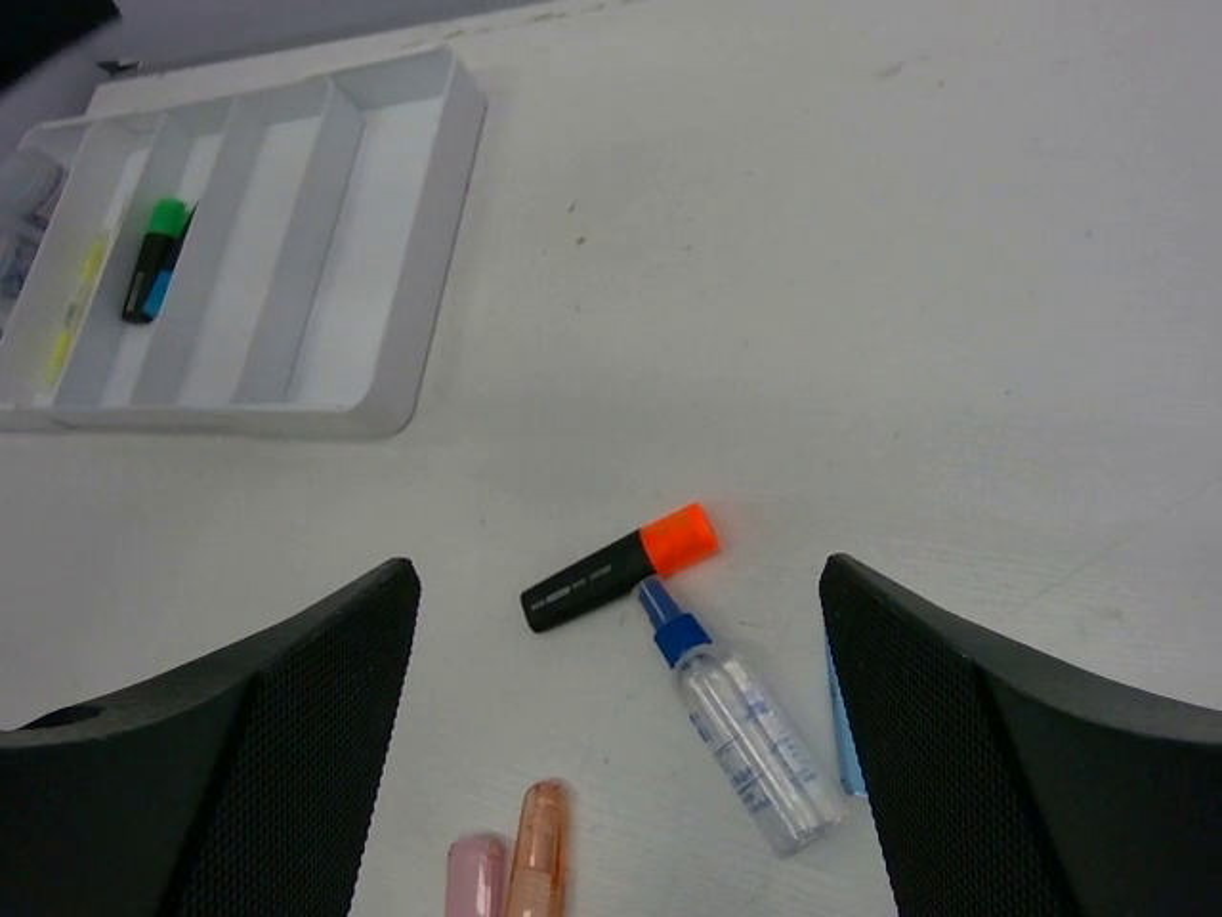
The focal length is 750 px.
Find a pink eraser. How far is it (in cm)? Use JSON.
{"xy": [474, 875], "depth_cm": 34.9}
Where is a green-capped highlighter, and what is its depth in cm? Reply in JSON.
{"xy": [157, 260], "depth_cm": 57.0}
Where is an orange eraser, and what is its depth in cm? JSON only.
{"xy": [541, 843], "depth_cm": 34.3}
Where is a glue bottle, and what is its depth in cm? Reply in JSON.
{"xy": [747, 719], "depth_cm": 31.8}
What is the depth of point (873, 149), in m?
0.413
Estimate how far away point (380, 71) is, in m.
0.531
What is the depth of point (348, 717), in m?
0.114
